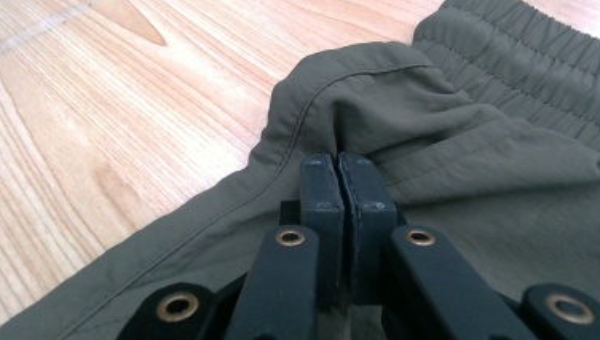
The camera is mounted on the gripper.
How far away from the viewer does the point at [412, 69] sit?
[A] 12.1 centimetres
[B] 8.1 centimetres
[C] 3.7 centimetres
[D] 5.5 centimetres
[A]
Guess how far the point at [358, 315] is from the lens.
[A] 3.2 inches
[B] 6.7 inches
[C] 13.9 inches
[A]
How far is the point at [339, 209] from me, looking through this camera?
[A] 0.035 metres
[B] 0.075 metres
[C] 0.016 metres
[B]
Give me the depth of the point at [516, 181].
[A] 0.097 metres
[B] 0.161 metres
[A]
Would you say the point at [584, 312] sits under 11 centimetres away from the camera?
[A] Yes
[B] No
[A]
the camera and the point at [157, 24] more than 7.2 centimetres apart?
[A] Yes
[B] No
[A]
